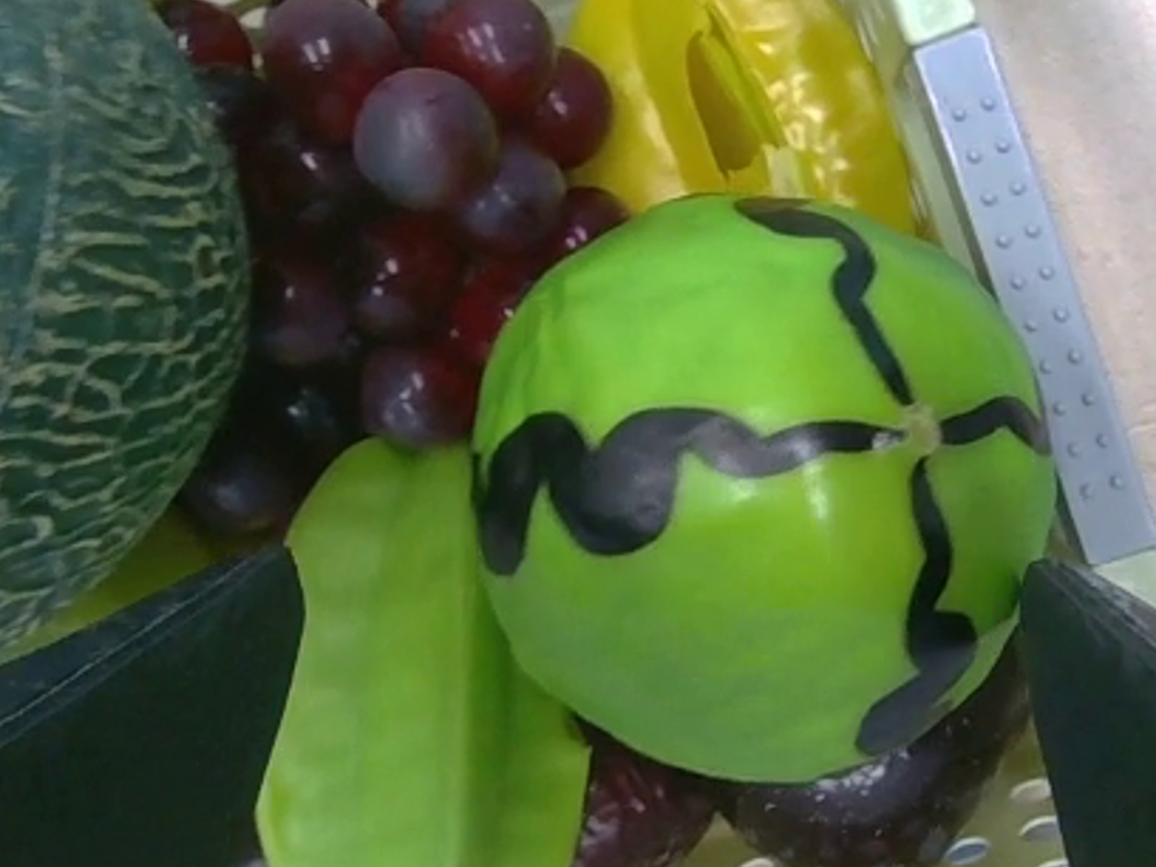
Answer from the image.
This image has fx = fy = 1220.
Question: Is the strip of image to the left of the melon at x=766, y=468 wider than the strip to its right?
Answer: yes

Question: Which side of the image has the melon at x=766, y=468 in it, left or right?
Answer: right

